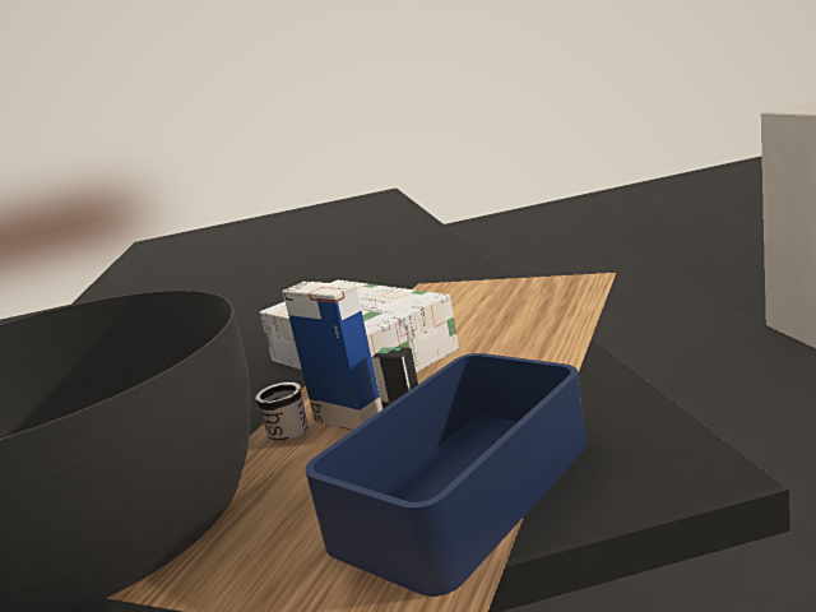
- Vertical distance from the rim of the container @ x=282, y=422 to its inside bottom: 0.026m
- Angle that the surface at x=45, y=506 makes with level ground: 85°
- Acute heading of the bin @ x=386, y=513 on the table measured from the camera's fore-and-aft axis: 42°
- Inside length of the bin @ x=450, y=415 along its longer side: 0.154m
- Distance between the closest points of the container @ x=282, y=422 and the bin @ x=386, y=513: 0.110m
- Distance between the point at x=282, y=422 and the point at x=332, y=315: 0.094m
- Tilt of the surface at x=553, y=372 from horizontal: 89°
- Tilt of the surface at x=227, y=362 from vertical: 2°
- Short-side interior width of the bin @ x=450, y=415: 0.081m
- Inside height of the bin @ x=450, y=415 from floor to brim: 0.046m
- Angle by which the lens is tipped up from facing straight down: 72°
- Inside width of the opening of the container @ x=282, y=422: 0.027m
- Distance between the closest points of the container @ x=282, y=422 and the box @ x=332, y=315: 0.004m
